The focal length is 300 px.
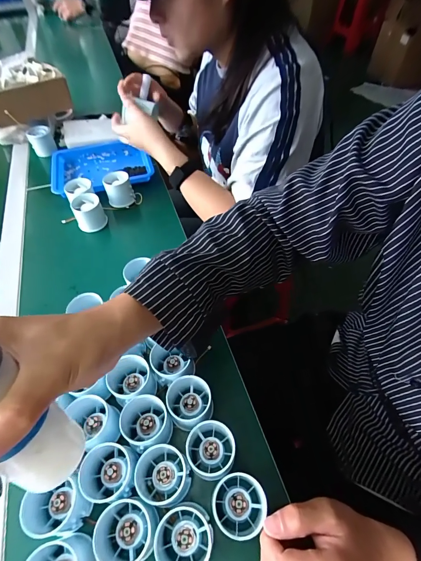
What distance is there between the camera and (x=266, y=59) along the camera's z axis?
19.22 inches

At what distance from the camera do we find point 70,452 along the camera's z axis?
0.250 metres

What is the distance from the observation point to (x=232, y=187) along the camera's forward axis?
1.752 ft

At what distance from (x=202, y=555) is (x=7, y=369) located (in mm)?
271

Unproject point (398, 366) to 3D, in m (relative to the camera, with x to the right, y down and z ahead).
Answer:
(0.294, 0.134, 0.463)

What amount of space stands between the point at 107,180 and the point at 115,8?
272 millimetres

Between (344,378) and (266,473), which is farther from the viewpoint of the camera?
(344,378)

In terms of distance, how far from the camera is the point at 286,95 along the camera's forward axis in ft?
1.545

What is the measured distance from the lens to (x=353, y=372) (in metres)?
0.522

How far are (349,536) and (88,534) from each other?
25.8cm

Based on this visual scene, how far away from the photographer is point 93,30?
1.325 metres

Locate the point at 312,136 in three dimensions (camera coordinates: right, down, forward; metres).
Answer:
(0.188, -0.265, 0.546)

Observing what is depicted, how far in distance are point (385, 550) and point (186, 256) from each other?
33.0cm

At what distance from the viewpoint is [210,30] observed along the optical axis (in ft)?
1.609

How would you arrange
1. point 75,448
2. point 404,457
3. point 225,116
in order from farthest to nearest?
1. point 225,116
2. point 404,457
3. point 75,448

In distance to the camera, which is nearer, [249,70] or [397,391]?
[397,391]

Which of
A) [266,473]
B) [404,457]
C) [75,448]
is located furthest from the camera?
[404,457]

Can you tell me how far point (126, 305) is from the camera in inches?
9.95

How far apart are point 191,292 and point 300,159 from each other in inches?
14.89

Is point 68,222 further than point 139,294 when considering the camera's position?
Yes

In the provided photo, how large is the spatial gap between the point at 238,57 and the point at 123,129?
0.787ft

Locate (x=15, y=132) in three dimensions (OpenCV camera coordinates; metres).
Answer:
(-0.519, -0.394, 0.788)

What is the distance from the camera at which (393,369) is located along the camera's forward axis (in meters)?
0.466
